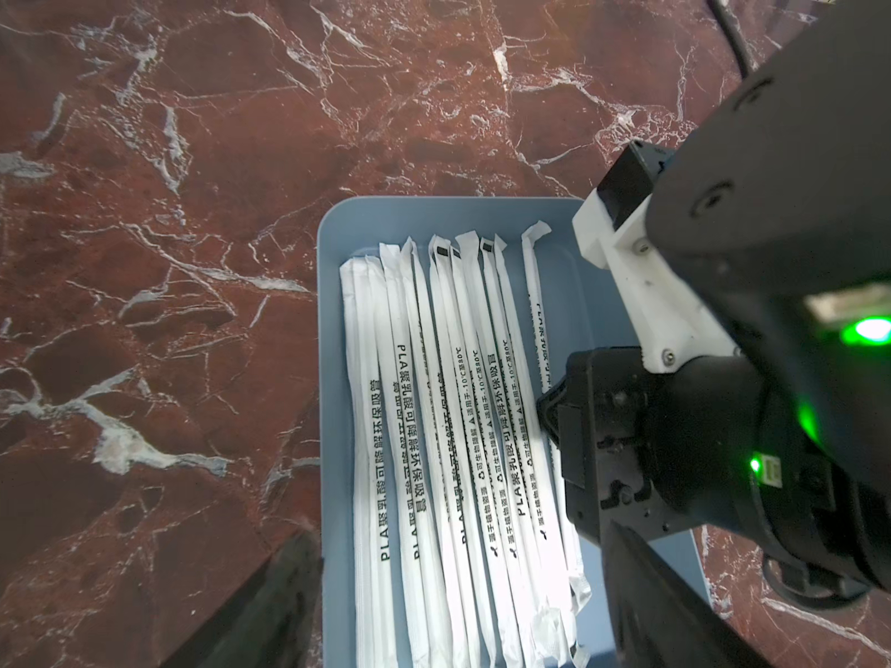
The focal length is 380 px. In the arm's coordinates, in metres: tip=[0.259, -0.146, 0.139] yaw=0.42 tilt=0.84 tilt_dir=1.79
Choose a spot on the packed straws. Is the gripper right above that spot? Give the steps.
Packed straws: pixel (448, 404)
Where the gripper would land: (415, 508)
Gap right in the picture ≈ 0.018 m
Gap up in the picture ≈ 0.053 m
Picture right, in the arm's axes = (cos(yaw), sin(yaw)) = (cos(0.42), sin(0.42)) = (0.913, 0.408)
Picture up, in the arm's axes = (-sin(yaw), cos(yaw)) = (-0.408, 0.913)
Move = gap right × picture right + gap up × picture up = 0.018 × (0.913, 0.408) + 0.053 × (-0.408, 0.913) = (-0.005, 0.056) m
Goal = tip + move = (0.259, -0.146) + (-0.005, 0.056) = (0.254, -0.090) m
Distance to move = √((-0.005)² + 0.056²) = 0.056 m
Lined up (within 0.02 m)? 0.056 ≥ 0.02, so no
